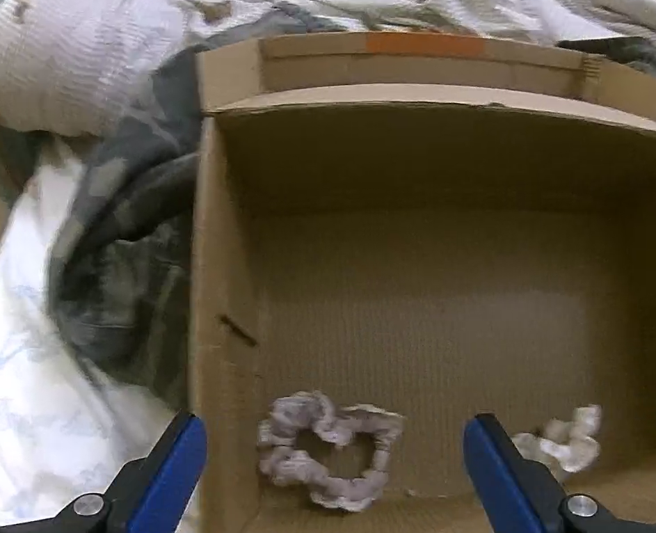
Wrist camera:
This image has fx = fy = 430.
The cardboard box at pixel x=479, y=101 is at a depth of 171 mm.
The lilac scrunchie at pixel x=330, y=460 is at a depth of 214 mm.
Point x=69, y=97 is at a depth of 332 mm.
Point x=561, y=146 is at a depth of 191 mm.
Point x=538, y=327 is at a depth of 242 mm.
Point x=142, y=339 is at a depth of 236 mm.
